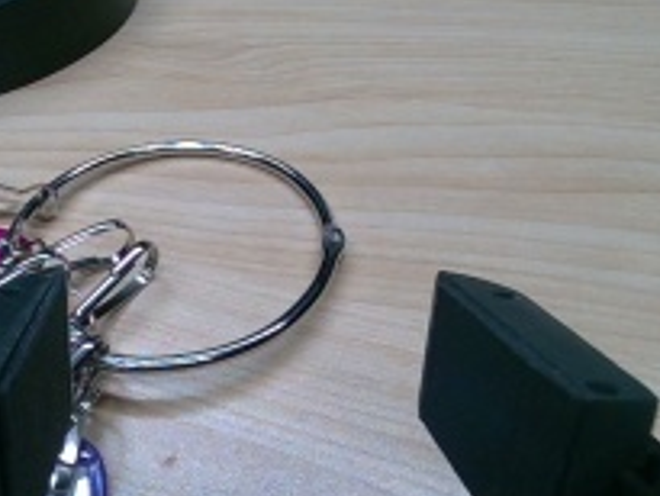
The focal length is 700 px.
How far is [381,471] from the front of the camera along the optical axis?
0.446ft

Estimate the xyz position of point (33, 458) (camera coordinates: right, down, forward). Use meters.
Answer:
(-0.034, 0.025, 0.075)

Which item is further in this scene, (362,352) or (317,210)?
(317,210)

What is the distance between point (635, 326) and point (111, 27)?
201 millimetres

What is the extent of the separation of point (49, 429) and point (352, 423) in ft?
0.238

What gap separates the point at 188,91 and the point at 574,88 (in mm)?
120

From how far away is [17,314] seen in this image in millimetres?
82

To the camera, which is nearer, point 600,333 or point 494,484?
point 494,484

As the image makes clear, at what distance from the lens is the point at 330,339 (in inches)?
6.26

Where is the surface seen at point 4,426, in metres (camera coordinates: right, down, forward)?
(-0.033, 0.018, 0.066)

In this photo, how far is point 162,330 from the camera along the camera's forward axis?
159mm

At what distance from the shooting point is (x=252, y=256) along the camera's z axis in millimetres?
178

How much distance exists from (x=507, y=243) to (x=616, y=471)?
111mm

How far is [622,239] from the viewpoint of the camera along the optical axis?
185mm

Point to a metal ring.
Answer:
(268, 236)

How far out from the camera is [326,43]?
0.256 metres

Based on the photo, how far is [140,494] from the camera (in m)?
0.129

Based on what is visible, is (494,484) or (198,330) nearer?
(494,484)
